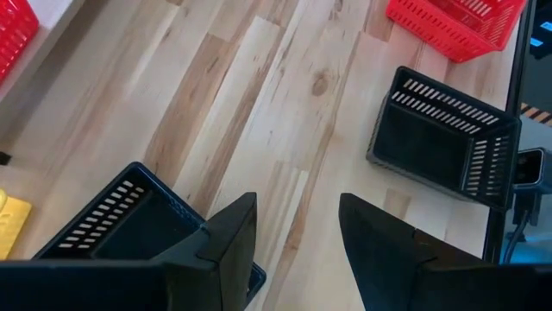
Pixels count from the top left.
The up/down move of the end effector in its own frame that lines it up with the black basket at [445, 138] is 1.7 inches down.
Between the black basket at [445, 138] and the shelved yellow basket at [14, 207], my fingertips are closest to the shelved yellow basket.
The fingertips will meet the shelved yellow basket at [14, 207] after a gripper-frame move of 9.7 inches to the left, 2.8 inches down and 4.7 inches forward.
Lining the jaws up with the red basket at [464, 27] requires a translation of 8.3 inches to the right and 3.5 inches up.
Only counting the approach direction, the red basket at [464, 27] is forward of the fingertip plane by 10.5 inches.
